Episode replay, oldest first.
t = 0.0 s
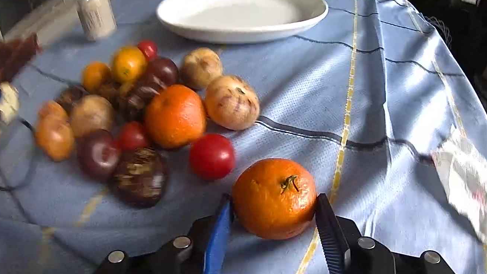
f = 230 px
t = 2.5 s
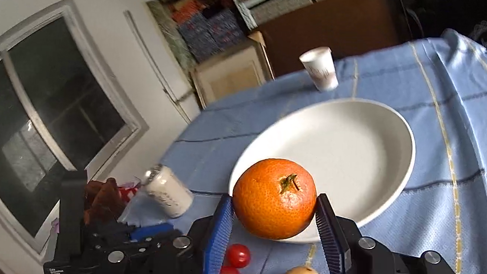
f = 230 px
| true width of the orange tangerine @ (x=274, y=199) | 4.3 cm |
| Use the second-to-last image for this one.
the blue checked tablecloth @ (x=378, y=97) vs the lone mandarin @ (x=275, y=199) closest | the lone mandarin |
